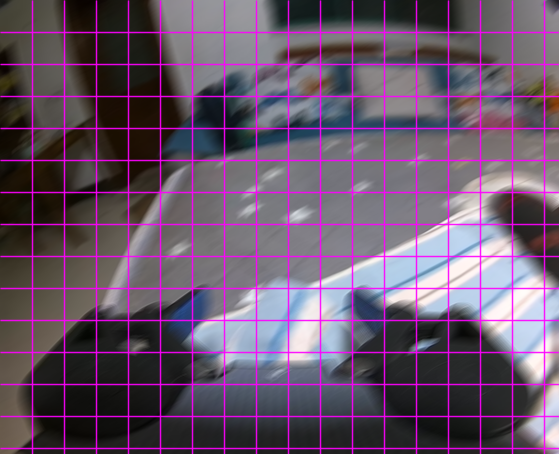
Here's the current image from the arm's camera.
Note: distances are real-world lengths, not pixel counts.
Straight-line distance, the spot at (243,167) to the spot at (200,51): 1.60 metres.
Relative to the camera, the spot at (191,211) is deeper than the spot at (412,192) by 0.06 metres.
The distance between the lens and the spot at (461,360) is 0.05 metres.
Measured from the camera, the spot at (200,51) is 1.47 metres away.
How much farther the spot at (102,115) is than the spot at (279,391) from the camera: 1.65 metres.
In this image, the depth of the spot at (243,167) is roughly 0.45 metres.
